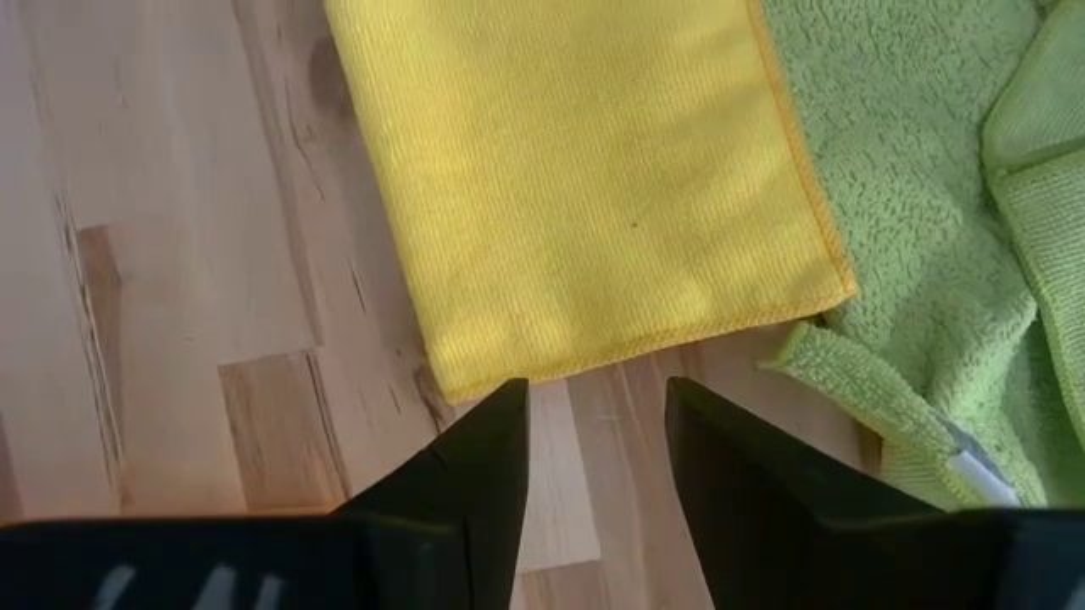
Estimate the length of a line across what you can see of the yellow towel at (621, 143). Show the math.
True size ≈ 14.3 cm
Opposite edges: (385, 202), (789, 103)
Size in pixels = √((789 − 385)² + (202 − 103)²) = 416 px
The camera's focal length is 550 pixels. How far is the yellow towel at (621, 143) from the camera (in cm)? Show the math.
Distance from the camera = focal length × true size ÷ size in pixels = 550 × 14.3 ÷ 416 = 18.9 cm
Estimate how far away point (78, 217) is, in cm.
21.2
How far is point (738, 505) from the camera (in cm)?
7.4
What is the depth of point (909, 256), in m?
0.197
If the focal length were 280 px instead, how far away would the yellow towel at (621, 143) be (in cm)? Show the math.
Distance from the camera = focal length × true size ÷ size in pixels = 280 × 14.3 ÷ 416 = 9.6 cm
